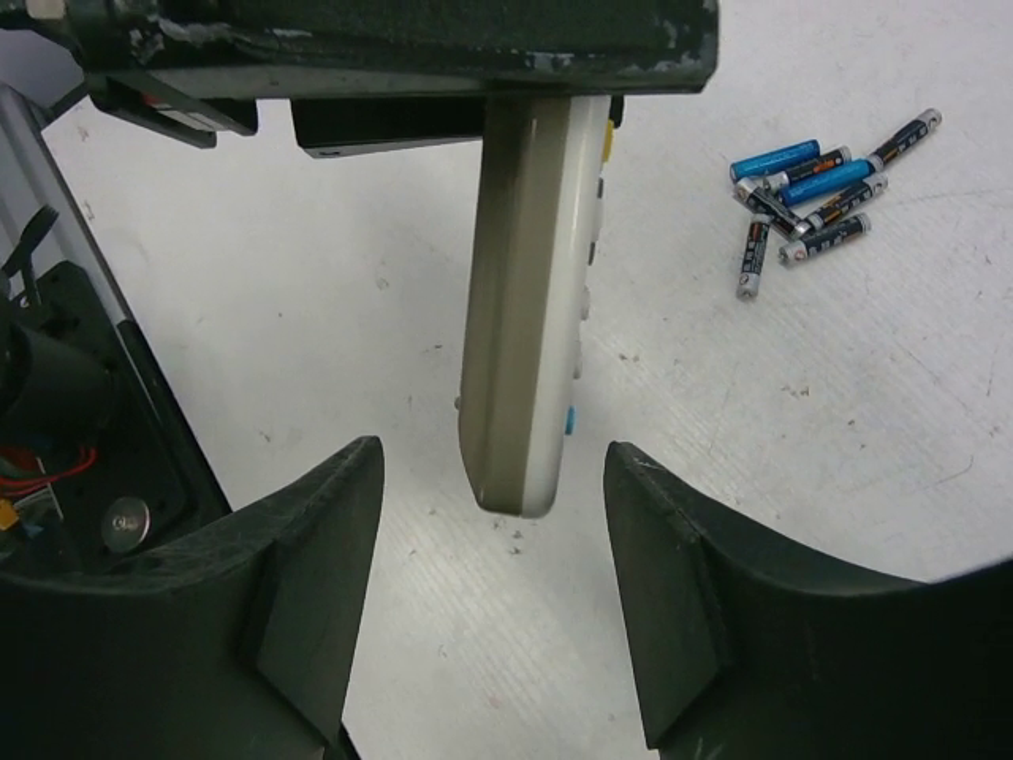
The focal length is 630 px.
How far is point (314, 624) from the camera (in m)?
0.096
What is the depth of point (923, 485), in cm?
26.6
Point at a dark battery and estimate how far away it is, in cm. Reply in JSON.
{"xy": [754, 254], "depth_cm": 30.2}
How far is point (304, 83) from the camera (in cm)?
8.4
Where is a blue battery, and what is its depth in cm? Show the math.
Position in the image: (765, 165)
Endpoints: (732, 174), (818, 149)
Size in pixels = √((818 - 732)² + (174 - 149)²) = 90 px
Actual size ≈ 4.4 cm
Depth = focal length · actual size / size in pixels = 630 · 4.4 / 90 = 30.8 cm
